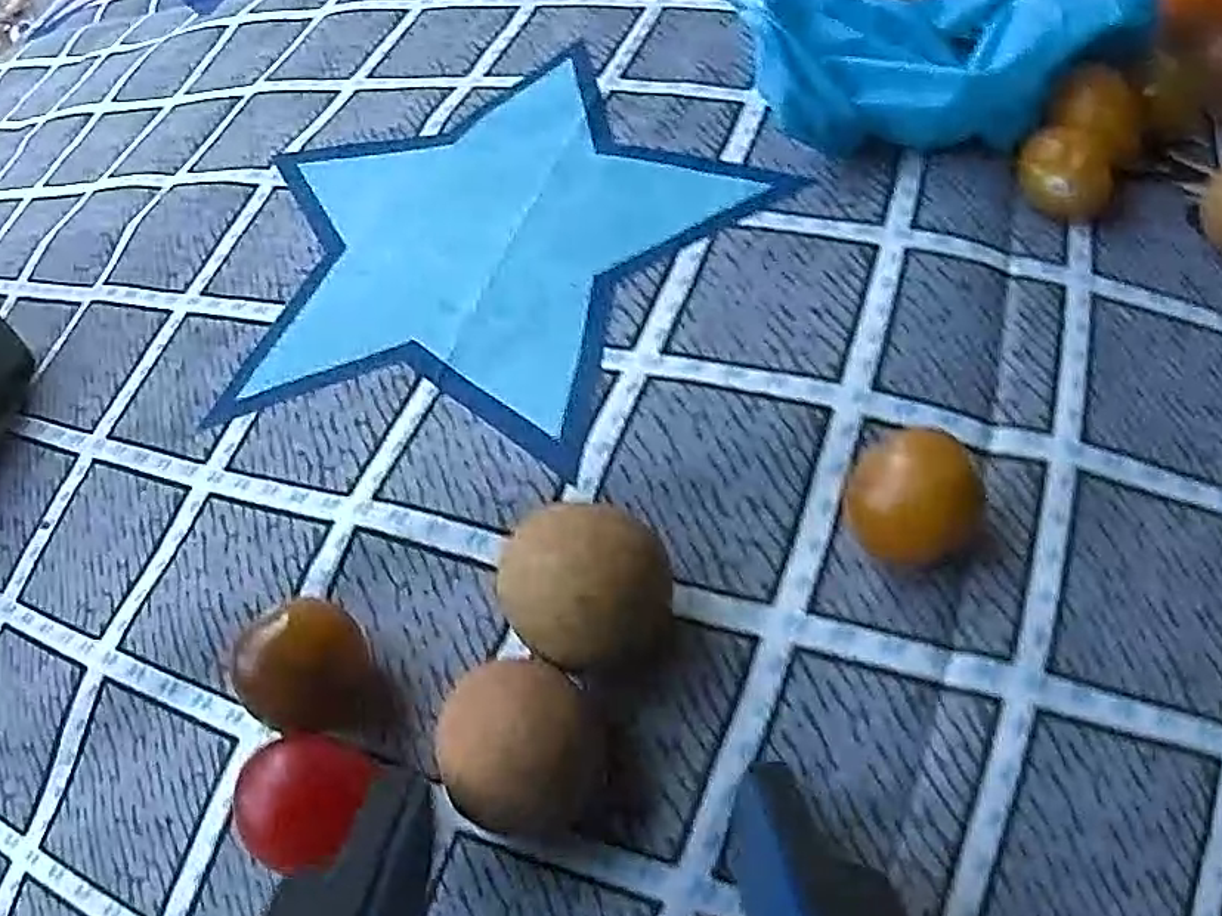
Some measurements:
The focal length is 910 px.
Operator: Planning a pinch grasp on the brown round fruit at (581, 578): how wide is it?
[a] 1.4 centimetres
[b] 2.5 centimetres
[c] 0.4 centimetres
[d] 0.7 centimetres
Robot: b
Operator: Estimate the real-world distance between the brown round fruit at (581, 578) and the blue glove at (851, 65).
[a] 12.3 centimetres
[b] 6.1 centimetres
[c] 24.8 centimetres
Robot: a
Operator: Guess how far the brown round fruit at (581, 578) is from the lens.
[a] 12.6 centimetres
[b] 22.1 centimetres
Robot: a
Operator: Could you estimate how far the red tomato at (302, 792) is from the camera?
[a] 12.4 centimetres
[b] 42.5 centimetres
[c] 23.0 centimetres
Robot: a
